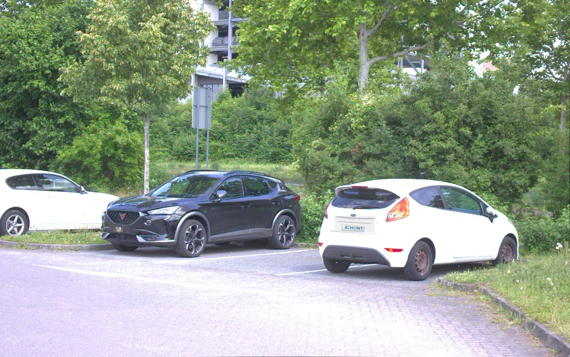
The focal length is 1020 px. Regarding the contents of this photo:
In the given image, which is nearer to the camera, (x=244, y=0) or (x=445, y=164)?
(x=445, y=164)

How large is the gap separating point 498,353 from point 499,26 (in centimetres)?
2694

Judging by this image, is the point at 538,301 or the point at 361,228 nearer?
the point at 538,301

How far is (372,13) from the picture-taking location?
117 feet

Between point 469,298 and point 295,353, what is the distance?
4.69 meters

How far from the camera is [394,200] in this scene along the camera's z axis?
14.5 meters

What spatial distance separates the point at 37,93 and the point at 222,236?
53.5 feet

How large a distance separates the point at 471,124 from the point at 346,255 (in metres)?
10.8

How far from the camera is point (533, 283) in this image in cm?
1265

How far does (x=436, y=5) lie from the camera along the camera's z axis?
3363 cm

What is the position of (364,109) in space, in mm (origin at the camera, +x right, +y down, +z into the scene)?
(2061, -1658, 25871)

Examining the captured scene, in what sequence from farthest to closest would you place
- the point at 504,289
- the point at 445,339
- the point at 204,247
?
the point at 204,247 → the point at 504,289 → the point at 445,339

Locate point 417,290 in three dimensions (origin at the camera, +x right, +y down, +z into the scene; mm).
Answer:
(1784, 1519, 13482)

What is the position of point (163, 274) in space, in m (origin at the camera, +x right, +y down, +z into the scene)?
(-1.75, 1.44, 14.86)

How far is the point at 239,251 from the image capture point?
63.0 ft

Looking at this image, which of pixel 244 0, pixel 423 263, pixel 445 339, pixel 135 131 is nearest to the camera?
pixel 445 339

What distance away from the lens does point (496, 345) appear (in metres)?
9.16

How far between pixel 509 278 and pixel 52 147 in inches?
857

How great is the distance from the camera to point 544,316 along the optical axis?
394 inches

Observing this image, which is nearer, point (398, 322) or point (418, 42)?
point (398, 322)

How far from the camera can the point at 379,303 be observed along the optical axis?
39.1 feet

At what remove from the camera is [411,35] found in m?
35.4

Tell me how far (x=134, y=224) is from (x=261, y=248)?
129 inches
